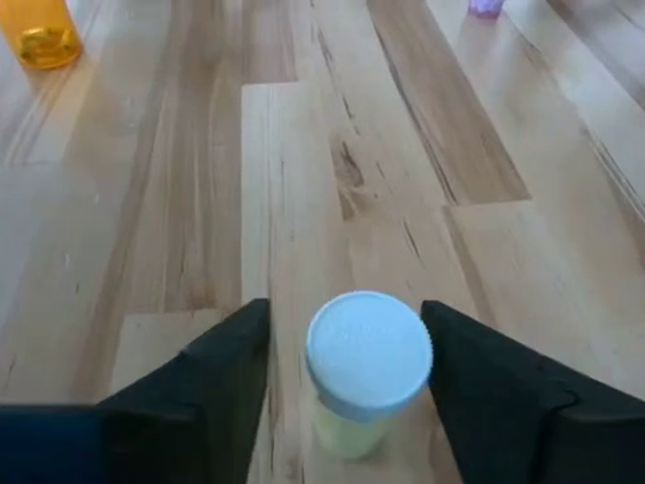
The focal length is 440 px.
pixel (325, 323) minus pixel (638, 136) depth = -13 cm.
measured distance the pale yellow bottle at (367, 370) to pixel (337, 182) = 13 cm.
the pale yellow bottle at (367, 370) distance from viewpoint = 9 cm.
